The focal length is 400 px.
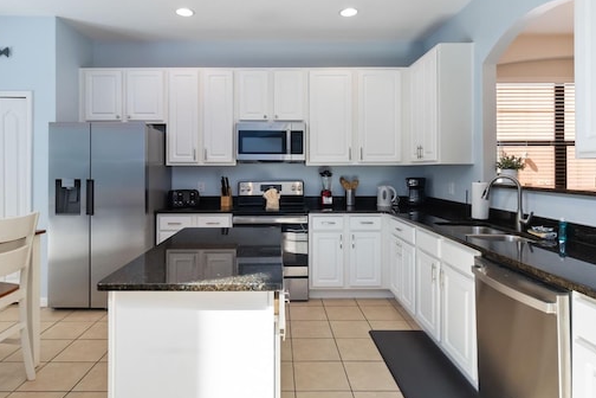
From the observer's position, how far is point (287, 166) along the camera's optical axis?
180 inches

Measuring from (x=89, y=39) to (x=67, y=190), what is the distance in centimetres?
180

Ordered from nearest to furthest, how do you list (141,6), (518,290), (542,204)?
(518,290), (542,204), (141,6)

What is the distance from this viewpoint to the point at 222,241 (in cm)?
233

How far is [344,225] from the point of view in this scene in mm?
3999

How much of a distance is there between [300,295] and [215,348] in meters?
2.49

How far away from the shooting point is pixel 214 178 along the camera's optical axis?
4572mm

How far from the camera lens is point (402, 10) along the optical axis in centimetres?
354

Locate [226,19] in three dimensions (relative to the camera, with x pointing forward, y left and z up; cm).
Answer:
(380, 68, 172)

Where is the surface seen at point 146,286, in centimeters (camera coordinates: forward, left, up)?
(148, 55, -31)

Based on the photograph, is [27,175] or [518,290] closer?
[518,290]

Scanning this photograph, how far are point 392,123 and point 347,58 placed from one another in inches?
39.0

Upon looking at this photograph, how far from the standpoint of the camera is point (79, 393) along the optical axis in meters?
2.40

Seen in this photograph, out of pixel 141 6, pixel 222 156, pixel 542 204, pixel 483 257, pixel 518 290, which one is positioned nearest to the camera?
pixel 518 290

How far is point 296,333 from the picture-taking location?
3220mm

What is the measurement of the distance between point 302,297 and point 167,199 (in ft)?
5.89

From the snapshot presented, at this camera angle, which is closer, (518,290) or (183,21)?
(518,290)

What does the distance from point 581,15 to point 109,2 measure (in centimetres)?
348

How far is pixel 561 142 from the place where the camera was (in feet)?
14.7

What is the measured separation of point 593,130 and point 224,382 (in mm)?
1863

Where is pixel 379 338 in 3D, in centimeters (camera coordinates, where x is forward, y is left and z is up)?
(313, -63, -107)

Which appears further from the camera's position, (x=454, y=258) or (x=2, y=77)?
(x=2, y=77)

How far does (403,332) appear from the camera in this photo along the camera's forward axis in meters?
3.24
